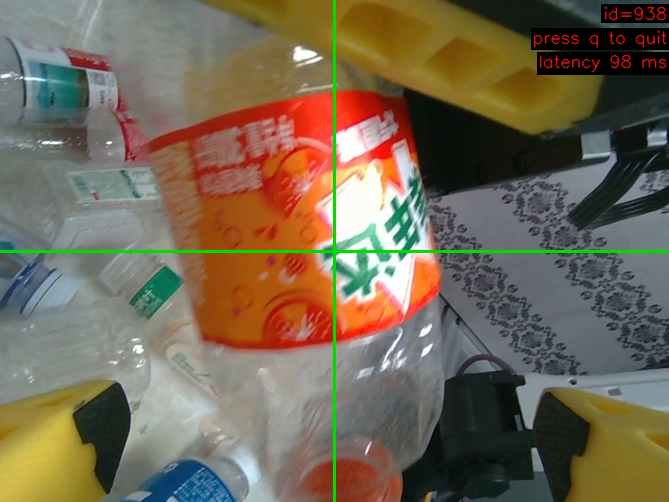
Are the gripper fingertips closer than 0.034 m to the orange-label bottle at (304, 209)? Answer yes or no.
No.
